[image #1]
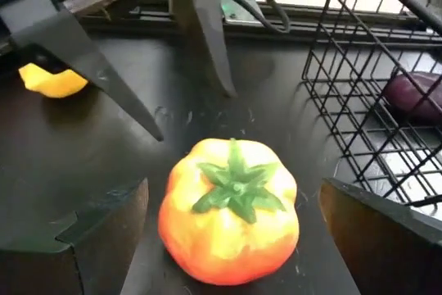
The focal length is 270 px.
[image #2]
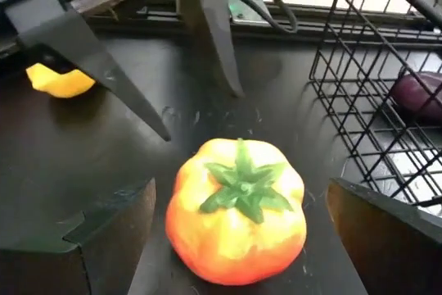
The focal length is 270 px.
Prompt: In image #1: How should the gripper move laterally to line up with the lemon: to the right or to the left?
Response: left

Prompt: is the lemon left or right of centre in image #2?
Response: left

